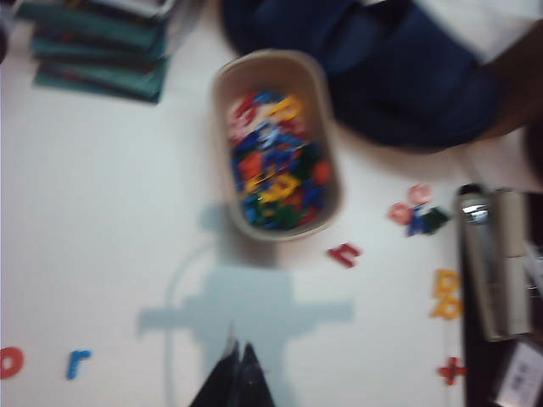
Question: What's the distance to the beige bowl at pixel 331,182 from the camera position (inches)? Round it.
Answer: It's roughly 16 inches from the lens.

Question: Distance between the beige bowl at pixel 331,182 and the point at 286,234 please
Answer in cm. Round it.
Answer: roughly 7 centimetres

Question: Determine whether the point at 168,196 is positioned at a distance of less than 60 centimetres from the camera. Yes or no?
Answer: yes

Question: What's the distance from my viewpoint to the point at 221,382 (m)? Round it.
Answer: I'd estimate 0.08 metres.

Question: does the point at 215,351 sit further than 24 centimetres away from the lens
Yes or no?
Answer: yes

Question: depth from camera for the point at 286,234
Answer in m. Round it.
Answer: 0.38 metres or so.

